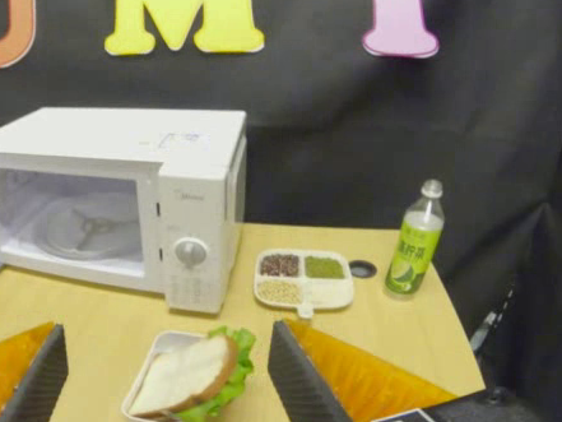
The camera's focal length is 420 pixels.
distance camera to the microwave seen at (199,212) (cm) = 48.6
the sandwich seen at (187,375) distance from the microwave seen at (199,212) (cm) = 21.7
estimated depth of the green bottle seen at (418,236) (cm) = 57.5
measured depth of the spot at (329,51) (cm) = 78.3
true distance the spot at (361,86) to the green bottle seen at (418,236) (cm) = 39.7
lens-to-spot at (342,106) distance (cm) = 82.8
